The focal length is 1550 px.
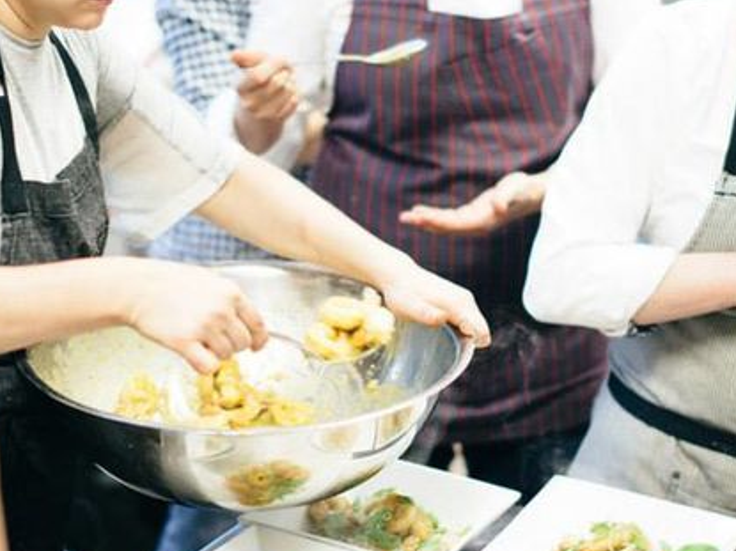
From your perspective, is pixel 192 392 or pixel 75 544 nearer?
pixel 192 392

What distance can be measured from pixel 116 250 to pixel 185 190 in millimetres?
1151

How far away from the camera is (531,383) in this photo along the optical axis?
9.08 feet

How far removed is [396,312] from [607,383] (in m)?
0.49

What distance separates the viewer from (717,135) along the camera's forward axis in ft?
7.01

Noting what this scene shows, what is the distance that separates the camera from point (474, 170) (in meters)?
2.69

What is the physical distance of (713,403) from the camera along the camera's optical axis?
7.18 feet

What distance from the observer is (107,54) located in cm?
207

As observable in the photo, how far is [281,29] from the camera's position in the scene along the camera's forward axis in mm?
2703

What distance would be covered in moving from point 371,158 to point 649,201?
67 centimetres

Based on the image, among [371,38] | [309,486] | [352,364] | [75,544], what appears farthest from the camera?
[75,544]

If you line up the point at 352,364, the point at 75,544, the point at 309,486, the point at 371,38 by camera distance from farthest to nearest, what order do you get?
the point at 75,544
the point at 371,38
the point at 352,364
the point at 309,486

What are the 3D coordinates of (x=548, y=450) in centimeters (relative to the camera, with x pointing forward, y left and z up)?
(283, -33, -32)

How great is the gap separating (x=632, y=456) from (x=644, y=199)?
383 mm

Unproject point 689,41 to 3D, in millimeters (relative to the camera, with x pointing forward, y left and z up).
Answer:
(2149, -446, 325)

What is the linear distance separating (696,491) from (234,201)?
0.78m

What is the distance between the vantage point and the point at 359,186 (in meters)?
2.75

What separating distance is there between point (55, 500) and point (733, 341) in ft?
3.13

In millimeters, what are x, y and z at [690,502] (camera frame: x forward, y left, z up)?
(2209, -462, -325)

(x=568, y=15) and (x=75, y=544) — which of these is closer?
(x=568, y=15)

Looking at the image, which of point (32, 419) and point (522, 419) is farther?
point (522, 419)

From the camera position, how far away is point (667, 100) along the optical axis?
2143mm

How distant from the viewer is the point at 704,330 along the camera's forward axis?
2187 millimetres
